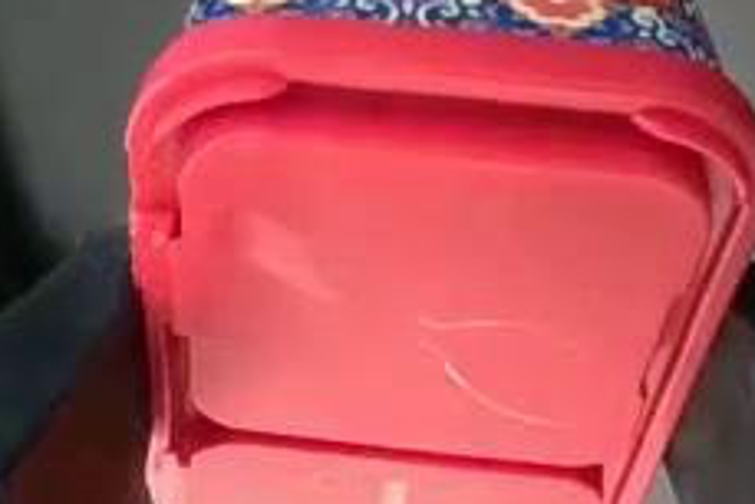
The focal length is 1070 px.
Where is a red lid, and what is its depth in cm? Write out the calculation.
Location: (453, 212)
Edge pixels: (140, 282), (712, 329)
Size in pixels = √((712 − 140)² + (329 − 282)²) = 574 px
Real size ≈ 4.3 cm
Depth = focal length × real size ÷ size in pixels = 1070 × 4.3 ÷ 574 = 8.0 cm
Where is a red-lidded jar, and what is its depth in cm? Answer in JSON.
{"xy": [443, 136], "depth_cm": 7.3}
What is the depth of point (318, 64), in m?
0.073
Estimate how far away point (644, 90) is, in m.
0.071
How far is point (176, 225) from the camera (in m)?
0.080
